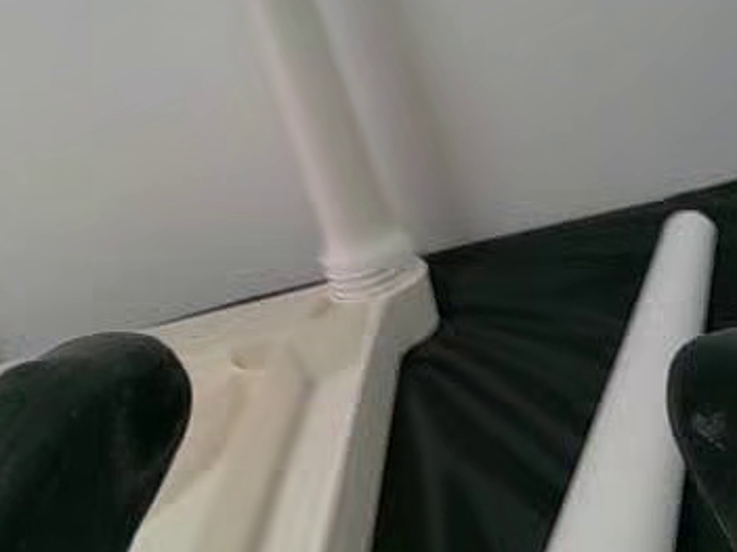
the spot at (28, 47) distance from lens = 511 mm
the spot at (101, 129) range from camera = 519 mm
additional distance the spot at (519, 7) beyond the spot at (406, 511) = 136 mm
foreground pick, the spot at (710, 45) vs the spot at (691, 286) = the spot at (691, 286)
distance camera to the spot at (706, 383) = 95 mm
